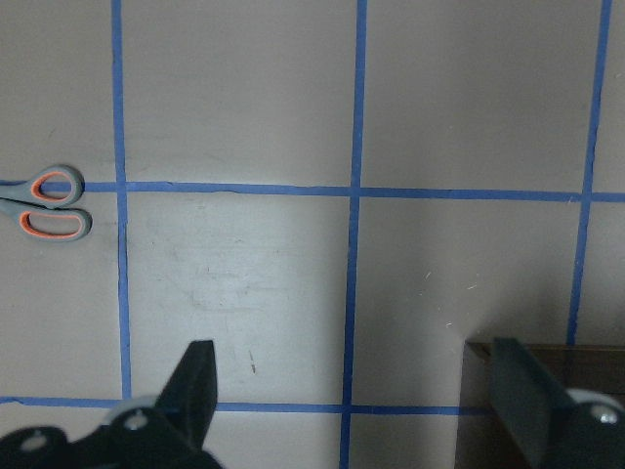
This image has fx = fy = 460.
depth to point (x=29, y=451) (cm) ... 9
point (x=482, y=336) range from camera (cm) ... 48
estimated depth of point (x=484, y=287) (cm) ... 48
camera-to-point (x=182, y=263) distance (cm) ... 47
